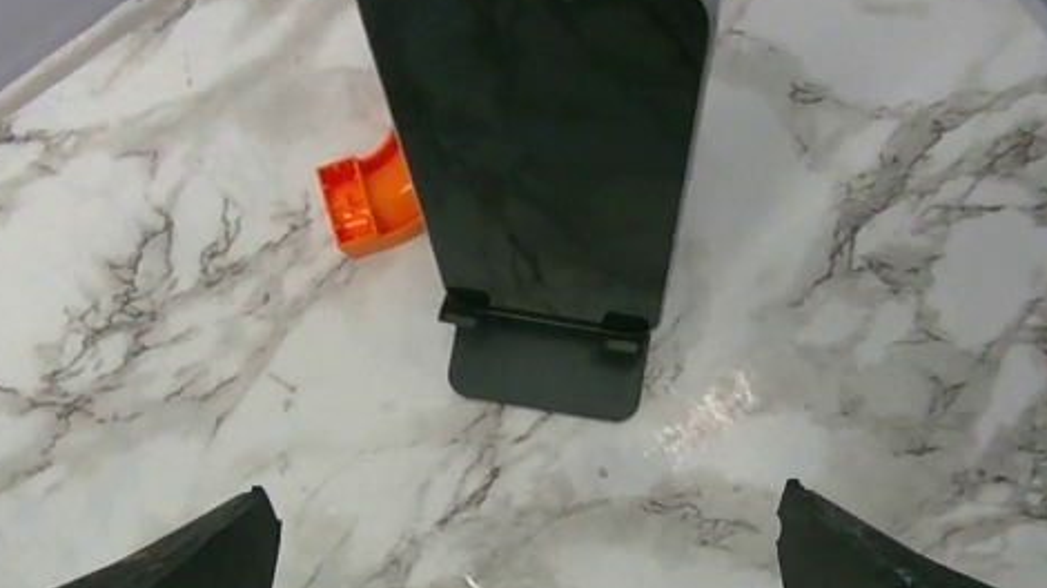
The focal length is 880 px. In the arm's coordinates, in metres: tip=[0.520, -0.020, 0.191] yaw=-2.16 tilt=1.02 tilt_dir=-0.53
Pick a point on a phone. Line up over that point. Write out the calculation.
Phone: pixel (533, 105)
Spot straight below the gripper: (588, 519)
Gap right in the picture ≈ -0.001 m
Gap up in the picture ≈ 0.088 m
Picture right, in the arm's axes = (cos(yaw), sin(yaw)) = (cos(-2.16), sin(-2.16)) = (-0.556, -0.831)
Picture up, in the arm's axes = (-sin(yaw), cos(yaw)) = (0.831, -0.556)
Move = gap right × picture right + gap up × picture up = -0.001 × (-0.556, -0.831) + 0.088 × (0.831, -0.556) = (0.074, -0.048) m
Target = tip + move = (0.520, -0.020) + (0.074, -0.048) = (0.594, -0.068) m
Length of the move = √(0.074² + (-0.048)²) = 0.088 m
Lined up before moving (within 0.02 m)? 0.088 ≥ 0.02, so no
